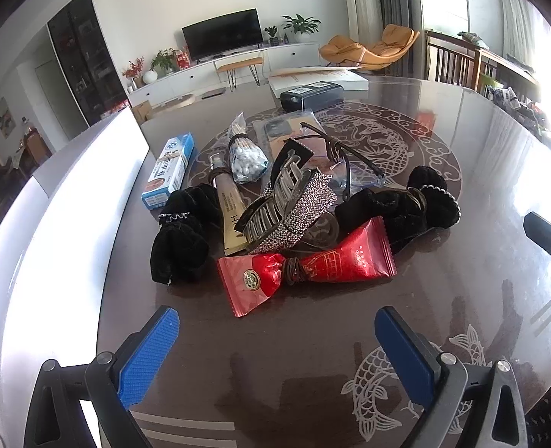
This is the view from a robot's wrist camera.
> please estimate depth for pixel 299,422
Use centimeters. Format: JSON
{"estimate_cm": 10.5}
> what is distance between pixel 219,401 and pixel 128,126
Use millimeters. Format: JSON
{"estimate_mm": 406}
